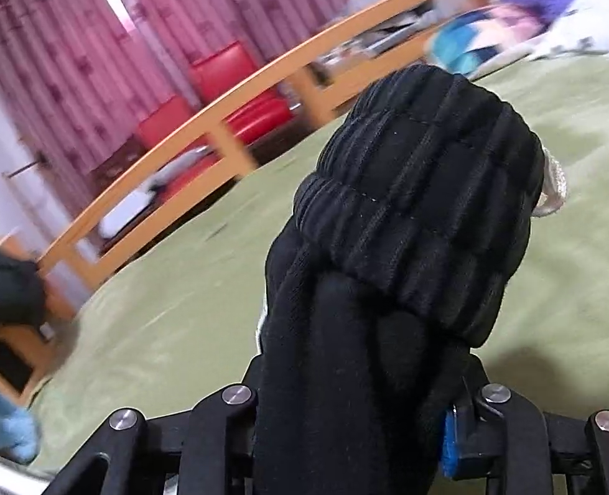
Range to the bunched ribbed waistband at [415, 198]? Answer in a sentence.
The distance between the camera and the bunched ribbed waistband at [415, 198] comes out to 8 cm.
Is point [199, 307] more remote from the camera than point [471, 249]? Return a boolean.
True
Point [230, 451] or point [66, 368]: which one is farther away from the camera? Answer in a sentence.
In terms of distance to the camera, between point [230, 451] and point [66, 368] the larger belongs to point [66, 368].
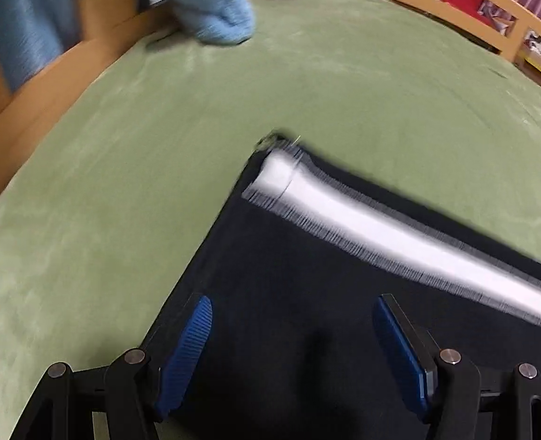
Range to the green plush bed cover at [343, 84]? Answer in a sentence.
The distance between the camera and the green plush bed cover at [343, 84] comes out to 37 cm.
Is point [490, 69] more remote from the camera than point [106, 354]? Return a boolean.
True
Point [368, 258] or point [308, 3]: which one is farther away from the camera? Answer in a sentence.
In terms of distance to the camera, between point [368, 258] and point [308, 3] the larger belongs to point [308, 3].
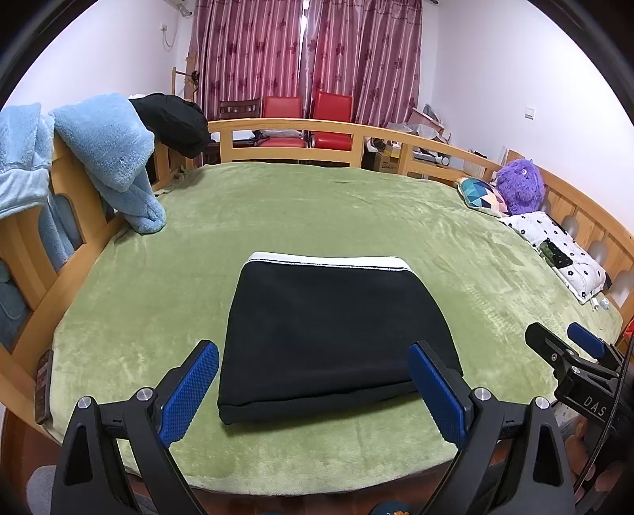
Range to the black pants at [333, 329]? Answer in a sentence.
The distance between the camera and the black pants at [333, 329] comes out to 35 cm.
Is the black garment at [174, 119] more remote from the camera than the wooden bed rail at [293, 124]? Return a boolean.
False
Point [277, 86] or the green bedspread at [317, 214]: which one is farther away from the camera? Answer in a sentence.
In terms of distance to the camera, between point [277, 86] and the green bedspread at [317, 214] the larger belongs to point [277, 86].
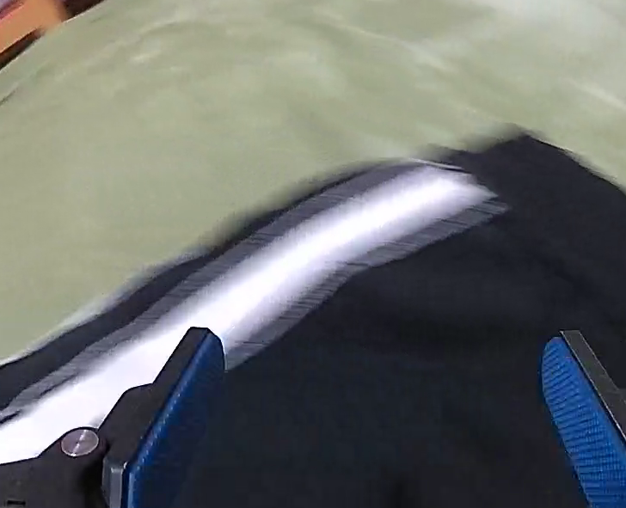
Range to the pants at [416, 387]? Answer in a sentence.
The distance between the camera and the pants at [416, 387] comes out to 21 cm.
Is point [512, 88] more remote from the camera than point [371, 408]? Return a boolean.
True
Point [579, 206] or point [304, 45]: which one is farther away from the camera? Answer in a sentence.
In terms of distance to the camera, between point [579, 206] and point [304, 45] the larger belongs to point [304, 45].
